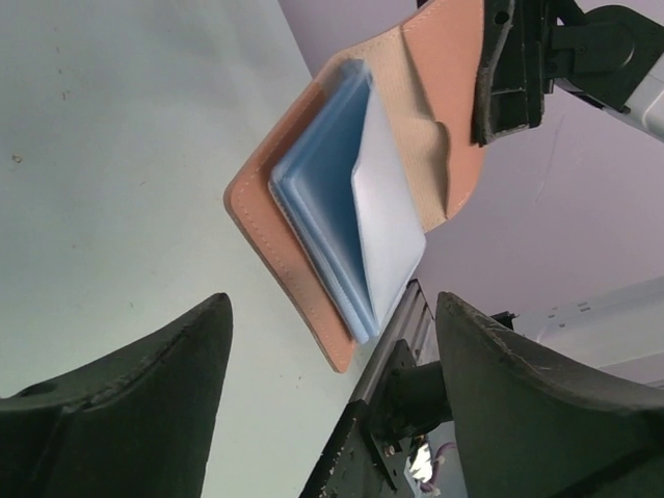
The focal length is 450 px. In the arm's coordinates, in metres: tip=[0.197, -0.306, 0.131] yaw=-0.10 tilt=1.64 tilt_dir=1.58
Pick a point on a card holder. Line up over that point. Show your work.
Card holder: pixel (340, 185)
Where the gripper would land: (84, 400)
Offset right in the image ≈ -0.019 m, after correcting for the viewing angle (in raw pixels, the point is right of the landing spot)
Offset up in the image ≈ 0.034 m
Image right, in the arm's axes = (cos(yaw), sin(yaw)) = (cos(-0.10), sin(-0.10)) = (0.995, -0.100)
Image up, in the arm's axes = (-sin(yaw), cos(yaw)) = (0.100, 0.995)
Move = offset right · image right + offset up · image up = -0.019 · (0.995, -0.100) + 0.034 · (0.100, 0.995) = (-0.016, 0.036) m
Target = tip + move = (0.197, -0.306) + (-0.016, 0.036) = (0.181, -0.270) m
Length of the move = √((-0.016)² + 0.036²) = 0.039 m
Lined up before moving (within 0.02 m)? 0.039 ≥ 0.02, so no
